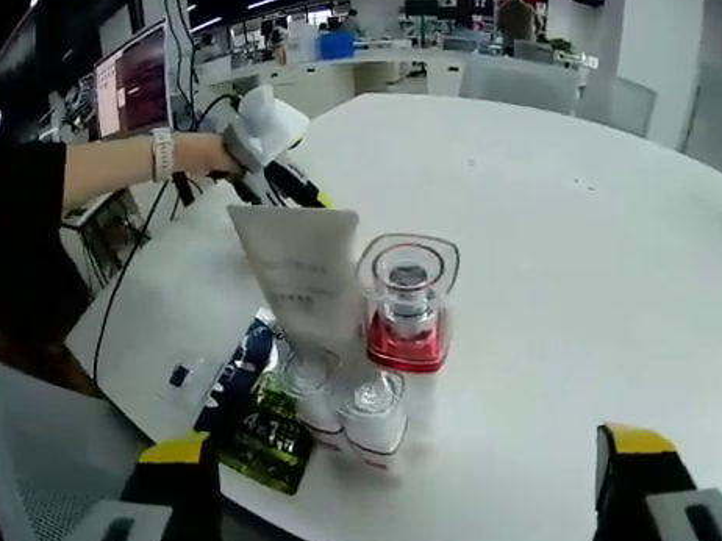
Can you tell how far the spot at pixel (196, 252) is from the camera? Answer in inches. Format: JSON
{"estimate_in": 17.5}
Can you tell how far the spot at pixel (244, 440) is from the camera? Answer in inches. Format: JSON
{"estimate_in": 9.1}
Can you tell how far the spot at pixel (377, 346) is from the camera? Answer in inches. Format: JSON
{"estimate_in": 5.6}
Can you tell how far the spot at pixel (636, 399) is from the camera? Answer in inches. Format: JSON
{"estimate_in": 7.7}
